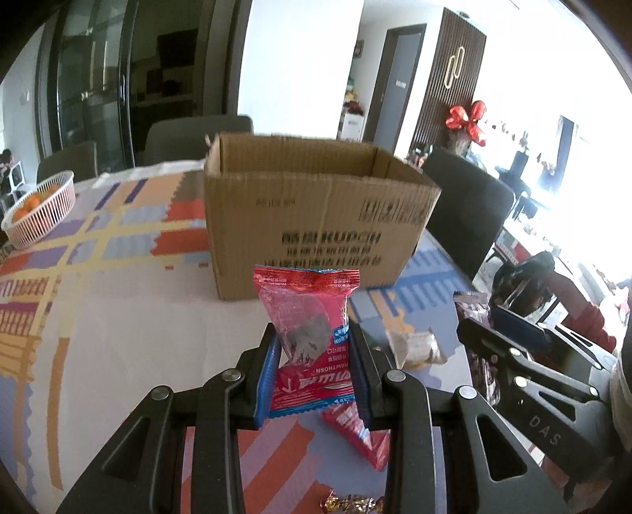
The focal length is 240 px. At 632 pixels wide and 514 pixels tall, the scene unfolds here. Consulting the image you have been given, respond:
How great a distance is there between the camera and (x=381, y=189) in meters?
0.203

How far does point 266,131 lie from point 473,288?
4.273 feet

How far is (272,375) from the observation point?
0.294 feet

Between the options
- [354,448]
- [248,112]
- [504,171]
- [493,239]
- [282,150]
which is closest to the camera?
[354,448]

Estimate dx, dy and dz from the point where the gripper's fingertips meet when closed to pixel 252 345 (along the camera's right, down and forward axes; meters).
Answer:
(-0.060, 0.042, 0.101)

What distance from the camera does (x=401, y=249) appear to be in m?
0.268

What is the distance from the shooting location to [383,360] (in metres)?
0.088

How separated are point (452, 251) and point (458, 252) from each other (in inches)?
0.79

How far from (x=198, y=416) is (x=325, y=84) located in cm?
148.6

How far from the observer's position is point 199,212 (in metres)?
0.387

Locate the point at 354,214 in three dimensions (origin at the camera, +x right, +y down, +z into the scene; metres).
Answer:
(0.038, -0.050, 0.217)

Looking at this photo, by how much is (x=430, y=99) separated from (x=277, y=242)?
262.3 centimetres

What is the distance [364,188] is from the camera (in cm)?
19.8

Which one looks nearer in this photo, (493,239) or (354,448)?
(354,448)

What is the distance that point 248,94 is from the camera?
1025 millimetres

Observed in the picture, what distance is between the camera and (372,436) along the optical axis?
166mm

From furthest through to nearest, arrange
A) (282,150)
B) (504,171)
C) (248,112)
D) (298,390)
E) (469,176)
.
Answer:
(504,171) > (248,112) > (469,176) > (282,150) > (298,390)

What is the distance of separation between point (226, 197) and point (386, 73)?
3716 mm

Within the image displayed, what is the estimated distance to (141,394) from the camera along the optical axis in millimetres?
165

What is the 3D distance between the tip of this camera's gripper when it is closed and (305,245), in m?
0.115

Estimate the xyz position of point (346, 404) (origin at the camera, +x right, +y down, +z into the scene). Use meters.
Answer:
(0.029, 0.116, 0.184)

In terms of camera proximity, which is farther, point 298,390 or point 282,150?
point 282,150

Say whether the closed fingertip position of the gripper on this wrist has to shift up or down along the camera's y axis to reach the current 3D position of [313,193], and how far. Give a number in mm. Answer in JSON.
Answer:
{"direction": "up", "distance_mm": 97}

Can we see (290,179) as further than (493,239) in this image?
No

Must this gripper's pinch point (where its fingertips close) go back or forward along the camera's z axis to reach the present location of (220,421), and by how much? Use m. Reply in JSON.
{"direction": "back", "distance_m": 0.076}

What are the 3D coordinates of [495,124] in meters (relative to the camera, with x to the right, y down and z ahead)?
(2.257, -1.781, 1.953)

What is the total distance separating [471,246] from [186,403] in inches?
30.86
